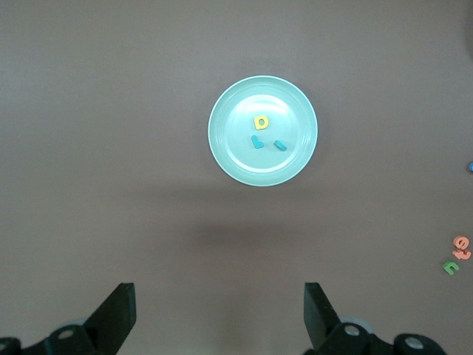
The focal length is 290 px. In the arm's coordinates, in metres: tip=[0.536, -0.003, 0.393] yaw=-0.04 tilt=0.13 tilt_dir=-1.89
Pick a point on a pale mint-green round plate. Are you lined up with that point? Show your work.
Pale mint-green round plate: pixel (255, 164)
Going straight down, the gripper lands at: (240, 169)
Error right in the picture ≈ 0.028 m
Error up in the picture ≈ 0.009 m
Picture right, in the arm's axes = (cos(yaw), sin(yaw)) = (cos(-0.04), sin(-0.04)) = (0.999, -0.040)
Picture up, in the arm's axes = (-sin(yaw), cos(yaw)) = (0.040, 0.999)
Move = error right × picture right + error up × picture up = 0.028 × (0.999, -0.040) + 0.009 × (0.040, 0.999) = (0.028, 0.008) m
Goal = tip + move = (0.536, -0.003) + (0.028, 0.008) = (0.564, 0.005) m
Distance to move = √(0.028² + 0.008²) = 0.029 m
Lined up (within 0.02 m)? 0.029 ≥ 0.02, so no
